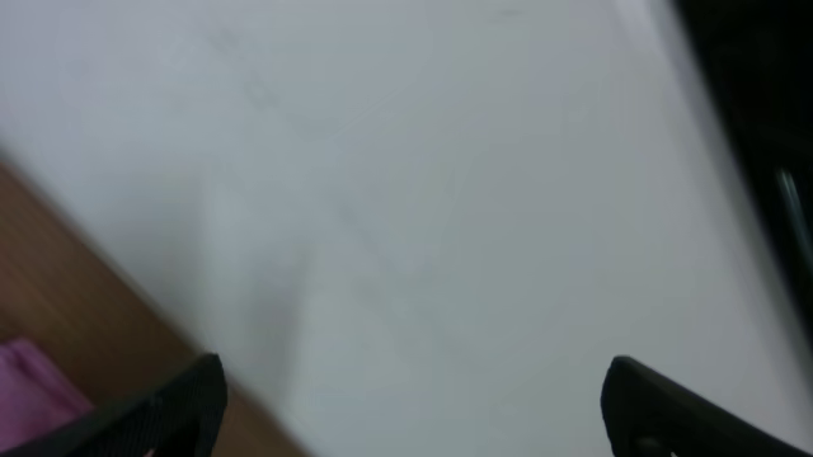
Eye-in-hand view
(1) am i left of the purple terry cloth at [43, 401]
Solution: No
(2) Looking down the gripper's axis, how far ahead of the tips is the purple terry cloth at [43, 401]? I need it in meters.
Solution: 0.068 m
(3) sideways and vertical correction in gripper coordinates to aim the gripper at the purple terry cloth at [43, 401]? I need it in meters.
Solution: Left: 0.174 m / down: 0.088 m
